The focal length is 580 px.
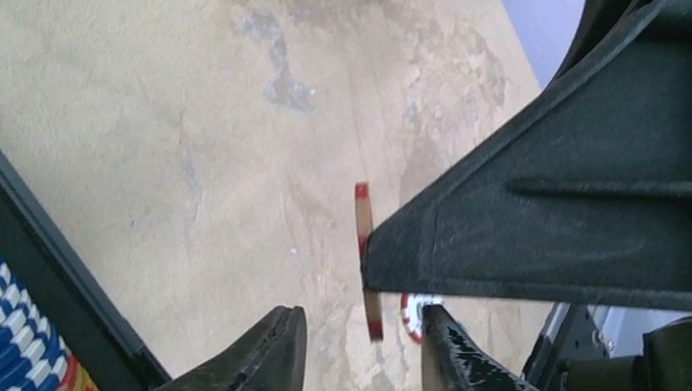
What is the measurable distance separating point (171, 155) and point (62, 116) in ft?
0.14

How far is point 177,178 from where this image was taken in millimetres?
250

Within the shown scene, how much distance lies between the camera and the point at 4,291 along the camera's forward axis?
13.6 centimetres

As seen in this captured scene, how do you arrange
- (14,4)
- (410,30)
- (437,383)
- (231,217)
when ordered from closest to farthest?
(437,383)
(14,4)
(231,217)
(410,30)

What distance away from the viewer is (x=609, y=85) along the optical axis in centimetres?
11.9

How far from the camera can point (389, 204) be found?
35.0cm

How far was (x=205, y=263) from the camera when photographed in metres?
0.25

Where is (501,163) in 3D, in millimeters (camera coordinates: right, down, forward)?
(33, -7, 121)

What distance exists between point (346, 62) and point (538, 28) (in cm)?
31.9

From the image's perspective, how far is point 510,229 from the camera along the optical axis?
12.0 centimetres

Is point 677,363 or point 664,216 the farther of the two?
point 677,363

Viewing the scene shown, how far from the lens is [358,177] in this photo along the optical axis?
1.100 ft

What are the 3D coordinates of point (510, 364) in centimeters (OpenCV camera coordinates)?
(11.7, 12.0, 39.9)

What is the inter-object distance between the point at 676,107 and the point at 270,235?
0.640ft

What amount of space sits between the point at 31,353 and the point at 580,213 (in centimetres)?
12.5

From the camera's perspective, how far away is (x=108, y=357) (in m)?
0.16
